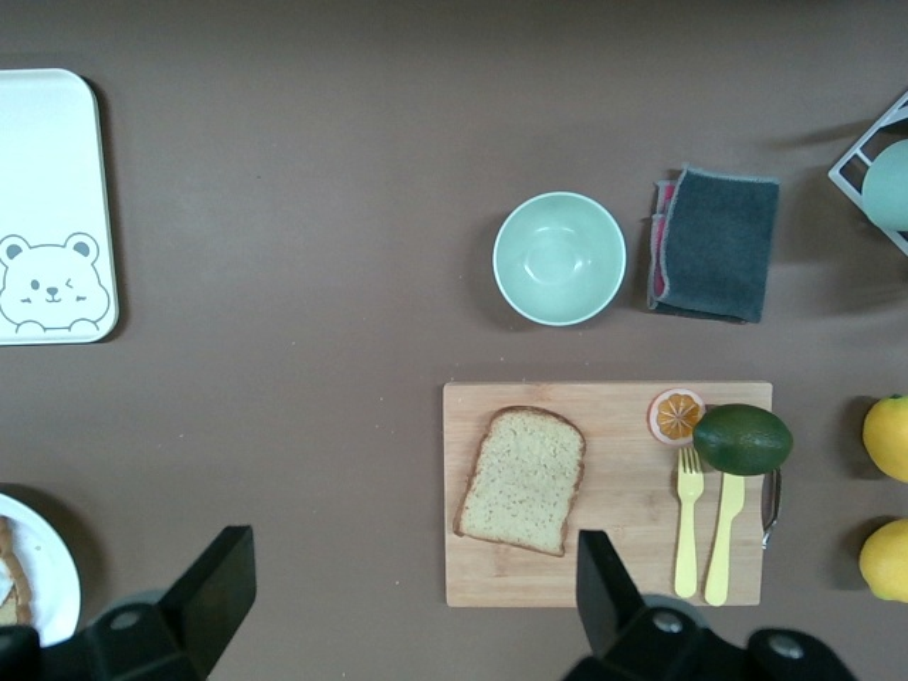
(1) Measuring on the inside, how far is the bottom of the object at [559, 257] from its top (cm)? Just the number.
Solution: 4.2
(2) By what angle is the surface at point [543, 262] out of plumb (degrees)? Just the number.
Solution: 83
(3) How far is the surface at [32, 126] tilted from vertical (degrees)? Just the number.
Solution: 89
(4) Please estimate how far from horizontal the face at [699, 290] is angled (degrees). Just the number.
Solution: 13
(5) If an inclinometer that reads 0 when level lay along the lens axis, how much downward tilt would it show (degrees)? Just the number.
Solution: 84
